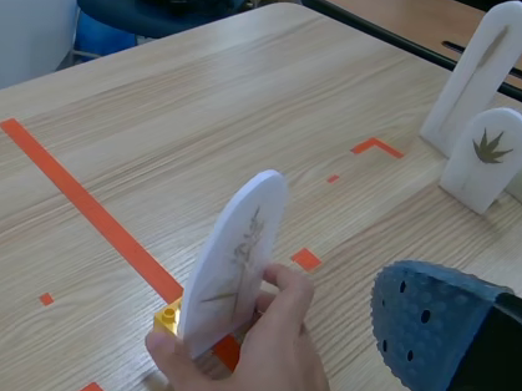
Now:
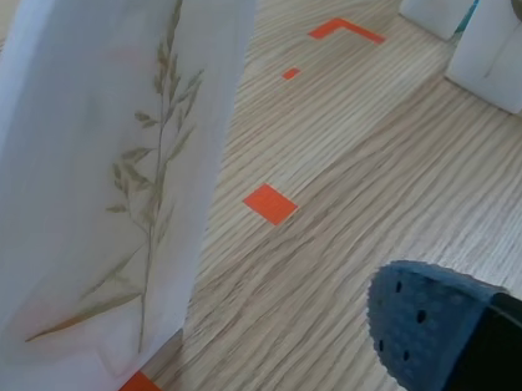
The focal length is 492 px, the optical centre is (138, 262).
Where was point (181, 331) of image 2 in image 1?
[252, 318]
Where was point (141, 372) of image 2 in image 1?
[231, 334]
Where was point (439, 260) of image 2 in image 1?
hidden
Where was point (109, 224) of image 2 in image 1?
[231, 266]
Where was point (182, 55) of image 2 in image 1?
[259, 219]
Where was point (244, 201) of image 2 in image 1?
[291, 257]
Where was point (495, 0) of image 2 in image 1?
[465, 145]
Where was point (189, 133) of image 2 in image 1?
[260, 238]
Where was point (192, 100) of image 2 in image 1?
[261, 229]
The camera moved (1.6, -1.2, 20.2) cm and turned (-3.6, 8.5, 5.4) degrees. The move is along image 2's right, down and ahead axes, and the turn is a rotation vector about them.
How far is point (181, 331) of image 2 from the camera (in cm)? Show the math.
Match in image 1: (252, 318)
Lens distortion: small
Corrected for the turn = (252, 318) rotated by (3.6, -8.5, -5.4) degrees = (180, 279)
Shift in y = 279 - 331 = -52 px
Pixels from centre = 279 - 262 = 17 px
Depth = (focal length × move down - pixels from centre × move ahead) / shift = (492 × (-1.2) - 17 × 20.2) / (-52) = (-590.4 - 343.4) / (-52) = -933.8 / (-52) = 18.0 cm
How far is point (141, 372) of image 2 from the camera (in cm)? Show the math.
Match in image 1: (231, 334)
Lens distortion: small
Corrected for the turn = (231, 334) rotated by (3.6, -8.5, -5.4) degrees = (161, 296)
Shift in y = 296 - 372 = -76 px
Pixels from centre = 296 - 262 = 34 px
Depth = (focal length × move down - pixels from centre × move ahead) / shift = (492 × (-1.2) - 34 × 20.2) / (-76) = (-590.4 - 686.8) / (-76) = -1277.2 / (-76) = 16.8 cm
